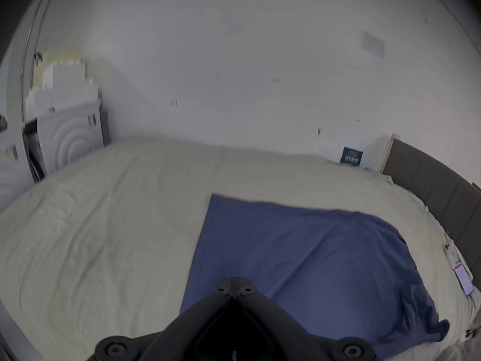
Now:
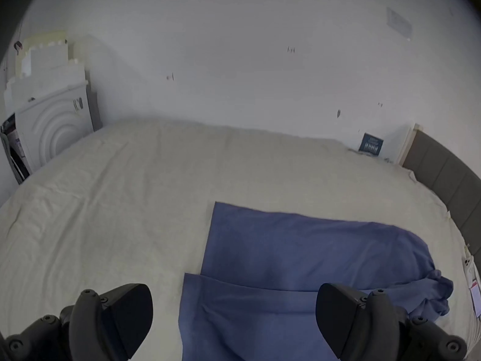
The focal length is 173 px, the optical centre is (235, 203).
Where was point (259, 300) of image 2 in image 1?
[242, 252]
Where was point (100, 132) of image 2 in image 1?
[111, 146]
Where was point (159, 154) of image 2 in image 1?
[167, 163]
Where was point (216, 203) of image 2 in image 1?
[212, 194]
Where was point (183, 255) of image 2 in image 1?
[188, 225]
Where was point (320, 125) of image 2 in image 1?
[302, 142]
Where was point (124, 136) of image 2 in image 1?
[135, 150]
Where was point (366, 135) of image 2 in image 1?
[345, 148]
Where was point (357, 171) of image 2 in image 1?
[332, 176]
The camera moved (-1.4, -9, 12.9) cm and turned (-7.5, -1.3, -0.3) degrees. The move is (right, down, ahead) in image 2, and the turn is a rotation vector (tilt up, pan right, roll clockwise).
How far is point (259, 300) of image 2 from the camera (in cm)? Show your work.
Same point in image 1: (242, 252)
Lens distortion: too large to triangulate
Depth ~ 23.4 cm
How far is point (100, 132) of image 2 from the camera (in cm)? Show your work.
Same point in image 1: (111, 146)
Lens distortion: too large to triangulate
Depth ~ 74.6 cm
